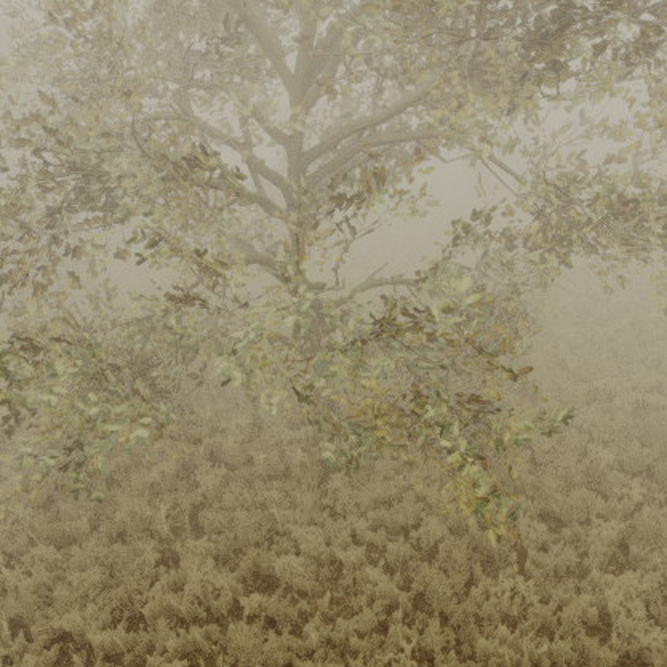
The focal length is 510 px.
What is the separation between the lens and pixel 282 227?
2273cm

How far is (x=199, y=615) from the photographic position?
23.6 ft

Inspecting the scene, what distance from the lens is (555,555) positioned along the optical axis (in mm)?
7574

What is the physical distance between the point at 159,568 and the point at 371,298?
10972 millimetres

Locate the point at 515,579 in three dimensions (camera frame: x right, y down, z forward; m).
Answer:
(2.41, 3.26, 6.67)

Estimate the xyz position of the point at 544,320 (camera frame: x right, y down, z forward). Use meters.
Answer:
(5.93, -0.34, 14.25)

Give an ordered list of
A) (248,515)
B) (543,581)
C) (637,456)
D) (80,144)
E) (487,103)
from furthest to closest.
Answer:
(637,456) → (248,515) → (543,581) → (80,144) → (487,103)

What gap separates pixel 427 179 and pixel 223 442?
104ft

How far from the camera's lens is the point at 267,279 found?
19895 millimetres

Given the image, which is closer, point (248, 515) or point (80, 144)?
point (80, 144)

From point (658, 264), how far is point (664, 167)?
75.6 feet

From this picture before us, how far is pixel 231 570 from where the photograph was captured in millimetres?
7916

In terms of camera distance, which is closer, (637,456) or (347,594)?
(347,594)

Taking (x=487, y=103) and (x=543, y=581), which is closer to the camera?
(x=487, y=103)

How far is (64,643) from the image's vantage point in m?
7.01

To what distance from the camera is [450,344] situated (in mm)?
6037

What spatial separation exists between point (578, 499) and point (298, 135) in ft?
24.2

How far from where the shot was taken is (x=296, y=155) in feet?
27.9

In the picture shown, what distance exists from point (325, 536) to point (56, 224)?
5.97m

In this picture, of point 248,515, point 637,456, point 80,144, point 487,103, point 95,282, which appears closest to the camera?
point 487,103

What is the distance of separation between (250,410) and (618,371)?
852cm

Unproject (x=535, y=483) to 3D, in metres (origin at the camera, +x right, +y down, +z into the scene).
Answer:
(3.52, 2.63, 8.83)

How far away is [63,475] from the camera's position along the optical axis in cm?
965
